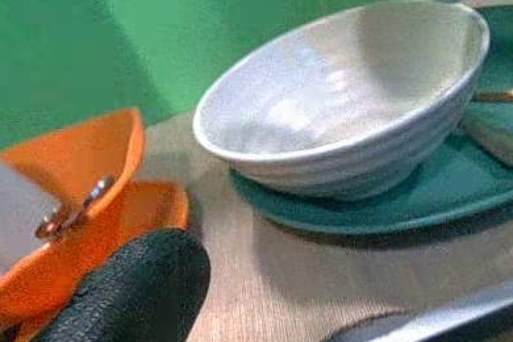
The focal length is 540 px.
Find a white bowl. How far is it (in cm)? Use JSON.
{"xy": [332, 111], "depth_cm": 31.6}
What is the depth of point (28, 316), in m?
0.30
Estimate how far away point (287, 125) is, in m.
0.31
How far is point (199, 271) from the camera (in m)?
0.10
